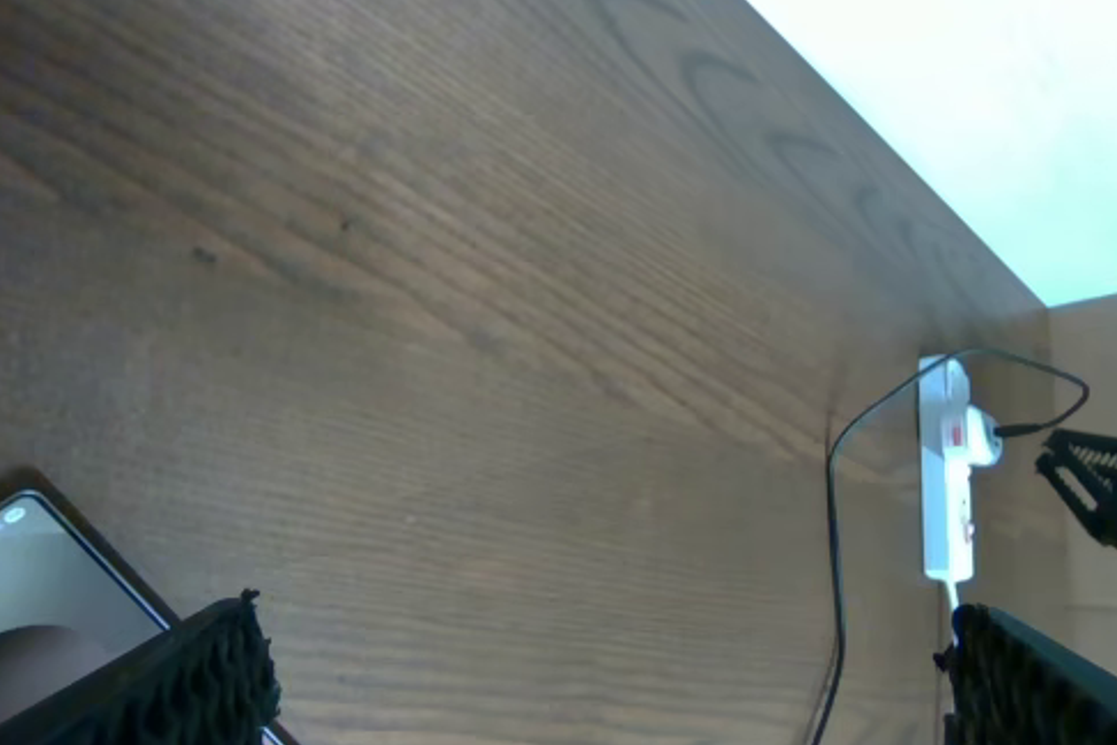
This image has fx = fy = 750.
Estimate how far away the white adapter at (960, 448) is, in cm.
69.4
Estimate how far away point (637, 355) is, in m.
0.437
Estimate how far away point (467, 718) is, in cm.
32.6
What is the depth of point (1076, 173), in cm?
76.4
